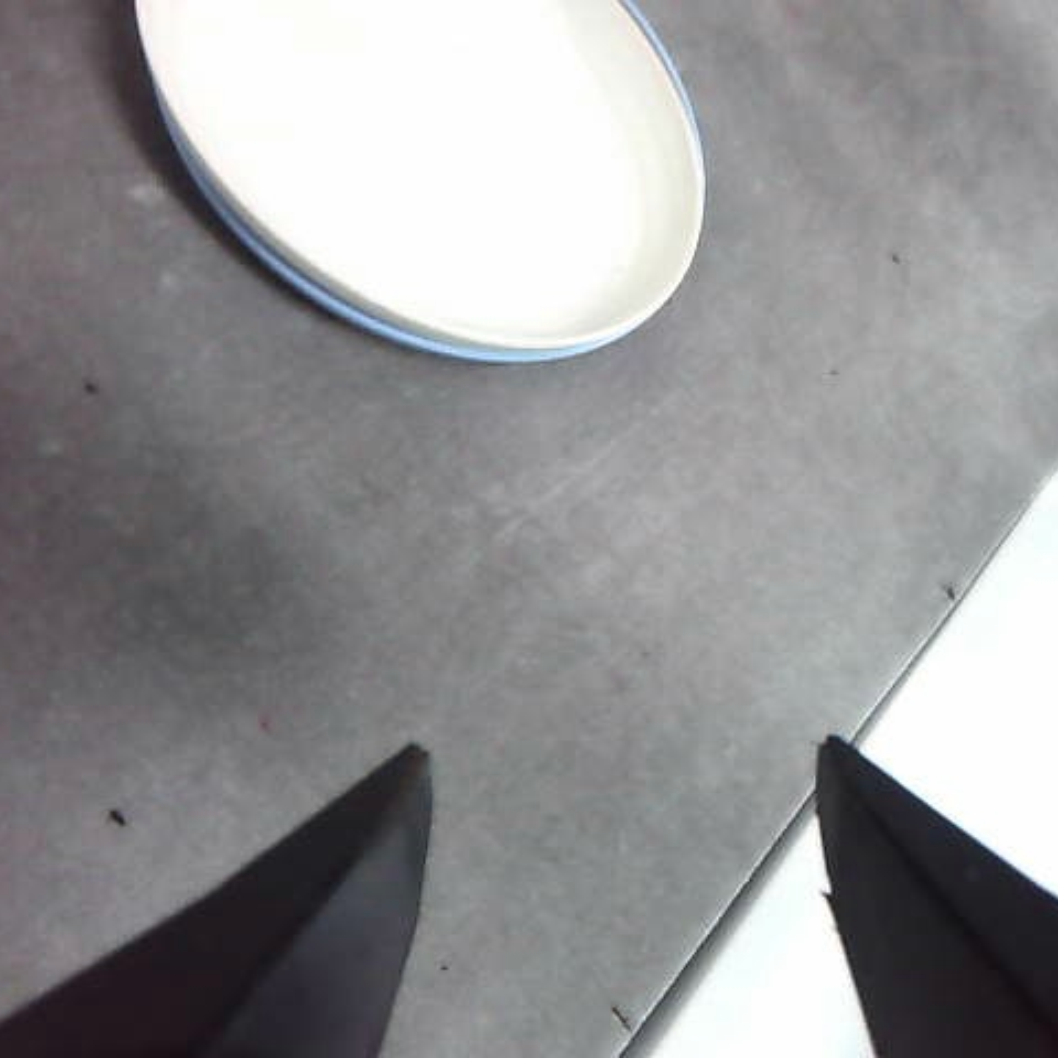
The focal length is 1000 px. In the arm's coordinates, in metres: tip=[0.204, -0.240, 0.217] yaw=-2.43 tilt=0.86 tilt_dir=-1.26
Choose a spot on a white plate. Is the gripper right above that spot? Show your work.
White plate: pixel (437, 155)
Spot straight below the gripper: (351, 887)
Error right in the image ≈ 0.000 m
Error up in the image ≈ 0.253 m
Image right, in the arm's axes = (cos(yaw), sin(yaw)) = (cos(-2.43), sin(-2.43)) = (-0.757, -0.653)
Image up, in the arm's axes = (-sin(yaw), cos(yaw)) = (0.653, -0.757)
Move = error right · image right + error up · image up = 0.000 · (-0.757, -0.653) + 0.253 · (0.653, -0.757) = (0.165, -0.192) m
New position = tip + move = (0.204, -0.240) + (0.165, -0.192) = (0.369, -0.432) m
Length of the move = √(0.165² + (-0.192)²) = 0.253 m
Lined up (within 0.02 m)? 0.253 ≥ 0.02, so no
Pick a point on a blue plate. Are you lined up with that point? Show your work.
Blue plate: pixel (327, 300)
Spot straight below the gripper: (351, 887)
Error right in the image ≈ -0.031 m
Error up in the image ≈ 0.176 m
Image right, in the arm's axes = (cos(yaw), sin(yaw)) = (cos(-2.43), sin(-2.43)) = (-0.757, -0.653)
Image up, in the arm's axes = (-sin(yaw), cos(yaw)) = (0.653, -0.757)
Move = error right · image right + error up · image up = -0.031 · (-0.757, -0.653) + 0.176 · (0.653, -0.757) = (0.138, -0.113) m
New position = tip + move = (0.204, -0.240) + (0.138, -0.113) = (0.342, -0.353) m
Length of the move = √(0.138² + (-0.113)²) = 0.178 m
Lined up (within 0.02 m)? 0.178 ≥ 0.02, so no
